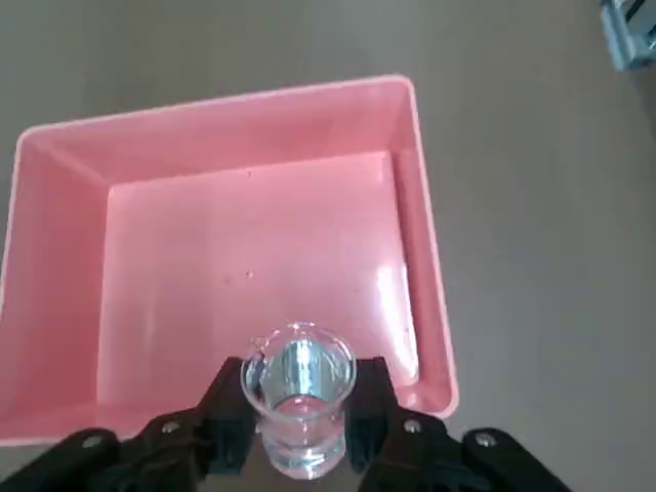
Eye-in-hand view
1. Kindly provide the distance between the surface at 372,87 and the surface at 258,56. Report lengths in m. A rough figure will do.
roughly 0.20 m
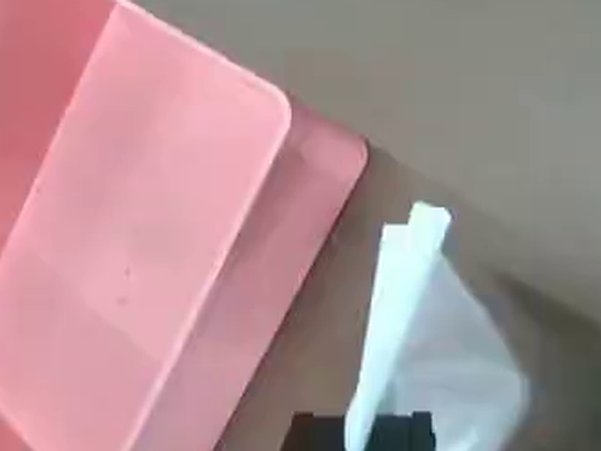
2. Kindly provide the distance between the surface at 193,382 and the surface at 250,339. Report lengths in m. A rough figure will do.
roughly 0.04 m
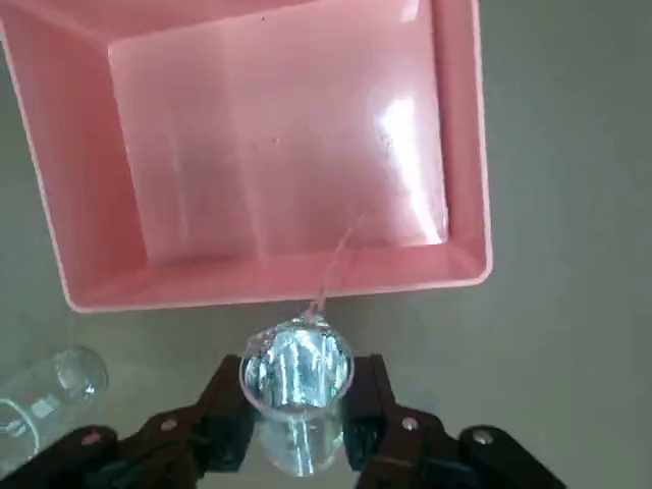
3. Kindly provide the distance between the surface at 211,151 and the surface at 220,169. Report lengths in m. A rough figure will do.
roughly 0.02 m
